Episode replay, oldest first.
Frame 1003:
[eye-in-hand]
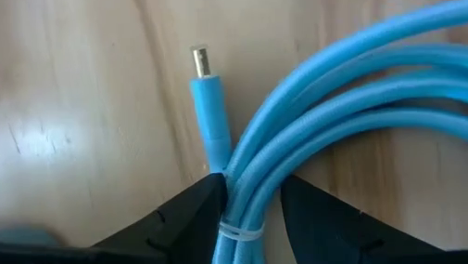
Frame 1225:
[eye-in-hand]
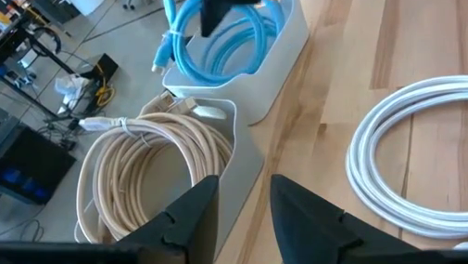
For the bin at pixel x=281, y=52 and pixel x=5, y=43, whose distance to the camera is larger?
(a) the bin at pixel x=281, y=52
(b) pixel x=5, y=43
b

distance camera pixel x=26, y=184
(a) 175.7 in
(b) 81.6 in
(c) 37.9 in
b

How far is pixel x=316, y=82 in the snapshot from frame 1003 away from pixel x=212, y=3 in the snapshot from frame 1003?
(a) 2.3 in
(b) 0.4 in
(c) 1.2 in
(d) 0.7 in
a

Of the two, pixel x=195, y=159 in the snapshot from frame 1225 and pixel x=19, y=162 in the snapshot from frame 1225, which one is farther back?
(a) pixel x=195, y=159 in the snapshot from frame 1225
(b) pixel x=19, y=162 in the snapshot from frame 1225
b

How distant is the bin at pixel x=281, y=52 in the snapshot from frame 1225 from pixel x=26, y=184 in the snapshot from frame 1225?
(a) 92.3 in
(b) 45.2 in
a

